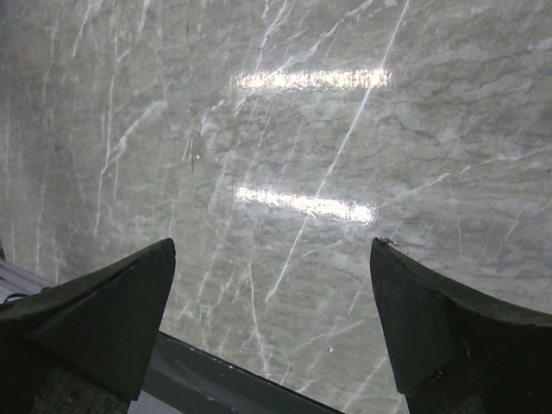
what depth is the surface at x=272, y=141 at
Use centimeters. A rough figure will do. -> 32 cm
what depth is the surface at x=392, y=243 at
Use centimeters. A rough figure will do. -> 29 cm
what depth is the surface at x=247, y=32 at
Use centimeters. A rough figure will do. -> 31 cm
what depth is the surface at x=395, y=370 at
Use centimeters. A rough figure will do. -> 11 cm
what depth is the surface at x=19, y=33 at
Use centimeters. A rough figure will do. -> 47 cm
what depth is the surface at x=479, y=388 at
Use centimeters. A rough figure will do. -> 7 cm
